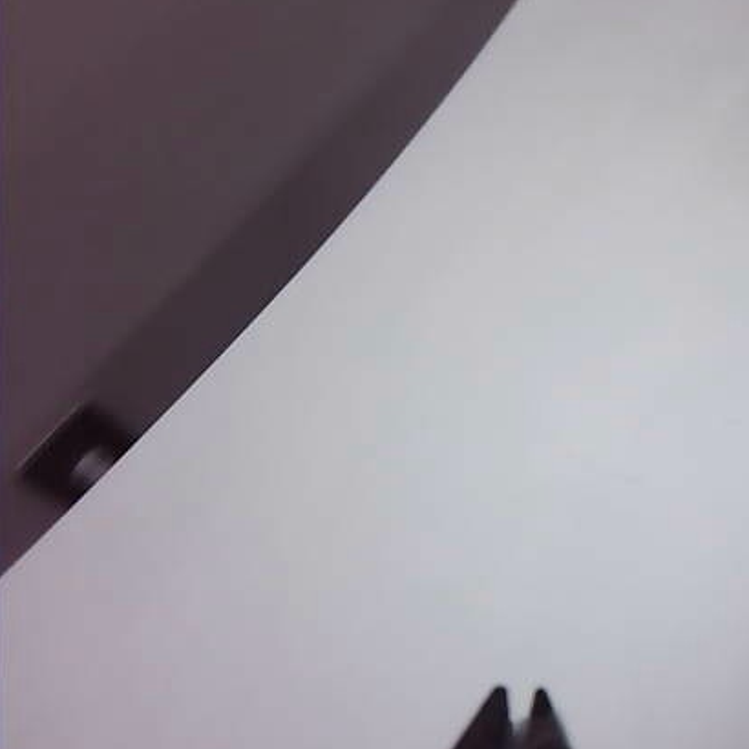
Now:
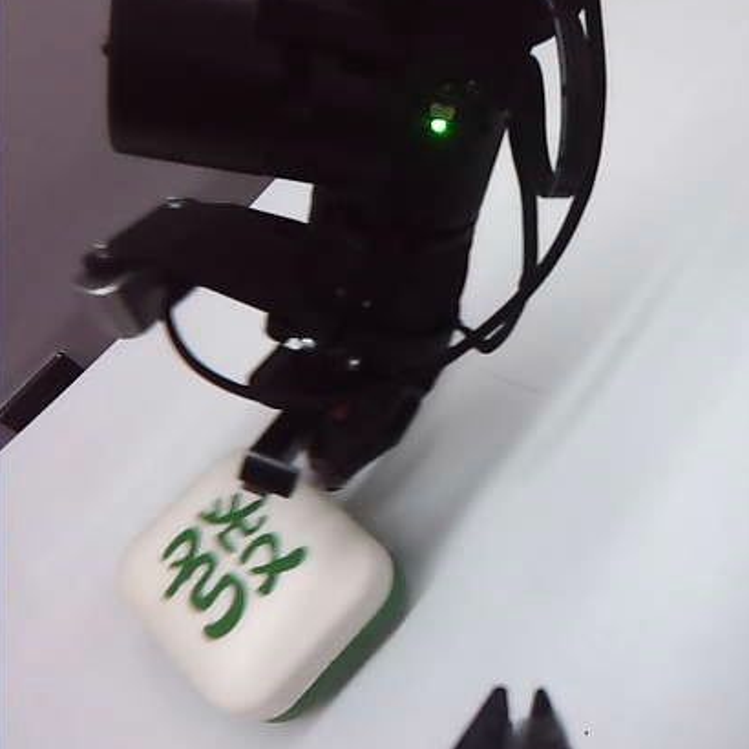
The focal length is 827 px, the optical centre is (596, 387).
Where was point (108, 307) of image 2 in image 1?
moved
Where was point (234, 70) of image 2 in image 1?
moved
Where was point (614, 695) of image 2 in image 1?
out of view
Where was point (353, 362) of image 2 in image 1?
moved
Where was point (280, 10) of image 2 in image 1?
moved
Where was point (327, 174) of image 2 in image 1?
moved
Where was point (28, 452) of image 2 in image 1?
[79, 528]
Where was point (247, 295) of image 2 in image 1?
moved
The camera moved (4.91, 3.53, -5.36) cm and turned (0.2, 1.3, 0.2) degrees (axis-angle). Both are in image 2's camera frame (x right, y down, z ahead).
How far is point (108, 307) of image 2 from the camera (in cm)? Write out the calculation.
Same point in image 1: it moved, so can't triangulate
Estimated depth ≈ 27.7 cm
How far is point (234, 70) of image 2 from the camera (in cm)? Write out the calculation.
Same point in image 1: it moved, so can't triangulate
Estimated depth ≈ 19.6 cm
